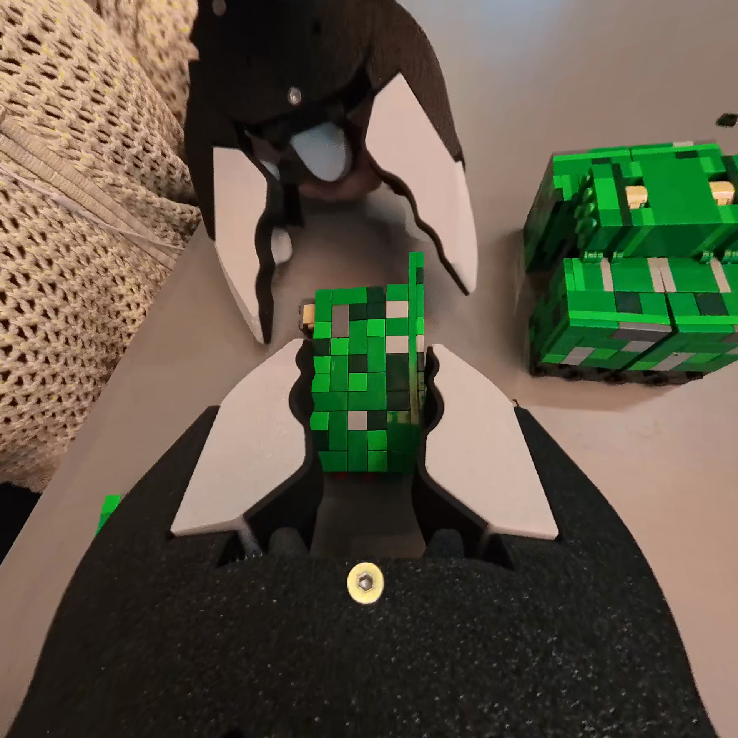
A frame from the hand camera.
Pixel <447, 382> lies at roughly 10cm from the camera.
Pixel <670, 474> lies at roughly 13cm from the camera.
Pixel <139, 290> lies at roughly 21cm from the camera.
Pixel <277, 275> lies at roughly 21cm from the camera.
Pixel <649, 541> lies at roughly 13cm from the camera.
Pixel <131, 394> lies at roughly 19cm from the camera.
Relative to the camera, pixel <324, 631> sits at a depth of 4cm.
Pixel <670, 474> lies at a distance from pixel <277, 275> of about 24cm.
